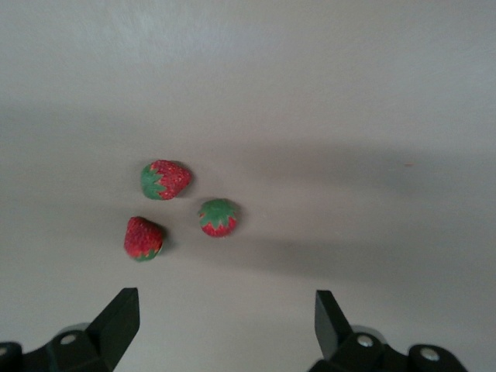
### How big is the sideways gap from the hand to the strawberry at (x=164, y=178), and which way? I need it in inches. Positive means left.
2.1

### How far ahead of the fingertips, along the approach axis, is the strawberry at (x=164, y=178)? I need it in inches.
2.8

